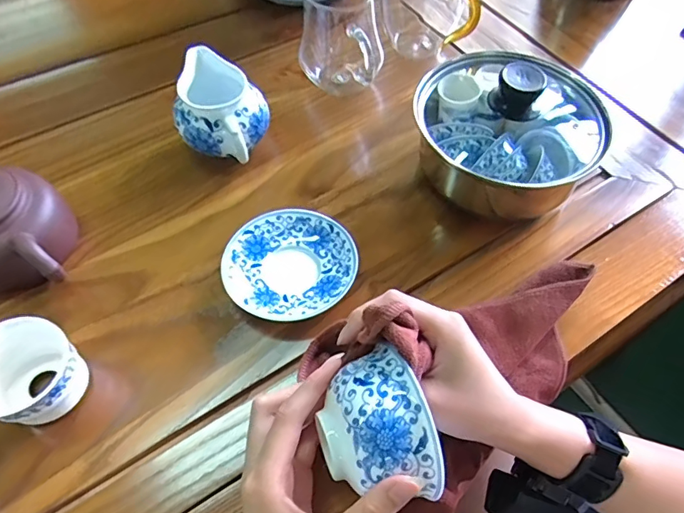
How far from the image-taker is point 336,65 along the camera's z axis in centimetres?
53.5

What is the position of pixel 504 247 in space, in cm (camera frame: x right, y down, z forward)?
(14.3, -0.7, 40.5)

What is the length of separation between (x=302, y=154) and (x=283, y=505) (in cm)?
32.5

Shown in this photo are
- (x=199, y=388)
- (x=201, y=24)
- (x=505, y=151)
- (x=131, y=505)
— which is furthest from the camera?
(x=201, y=24)

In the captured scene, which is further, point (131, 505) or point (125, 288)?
point (125, 288)

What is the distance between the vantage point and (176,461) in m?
0.315

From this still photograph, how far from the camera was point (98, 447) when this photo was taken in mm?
324

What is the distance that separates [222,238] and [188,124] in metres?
0.106

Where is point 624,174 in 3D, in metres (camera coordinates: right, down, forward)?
(0.283, -0.081, 0.459)

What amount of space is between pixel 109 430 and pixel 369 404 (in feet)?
0.669

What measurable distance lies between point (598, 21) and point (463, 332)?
0.571 m

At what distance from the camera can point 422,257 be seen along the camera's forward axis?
1.325 feet

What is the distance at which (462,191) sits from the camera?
41.3cm

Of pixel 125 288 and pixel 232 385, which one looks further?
pixel 125 288

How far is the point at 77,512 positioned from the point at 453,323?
0.861 ft

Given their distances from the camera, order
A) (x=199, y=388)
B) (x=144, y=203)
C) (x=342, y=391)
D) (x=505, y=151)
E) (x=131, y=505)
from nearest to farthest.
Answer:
(x=342, y=391) → (x=131, y=505) → (x=199, y=388) → (x=505, y=151) → (x=144, y=203)

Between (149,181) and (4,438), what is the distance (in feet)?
0.786

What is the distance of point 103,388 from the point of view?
34.7 cm

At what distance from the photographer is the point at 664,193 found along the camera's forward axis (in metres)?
0.444

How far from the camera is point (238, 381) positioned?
34.4cm

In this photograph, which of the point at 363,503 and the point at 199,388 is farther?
the point at 199,388

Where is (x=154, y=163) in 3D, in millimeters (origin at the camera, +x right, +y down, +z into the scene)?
(-173, -84, 478)

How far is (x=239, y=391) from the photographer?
1.115 ft
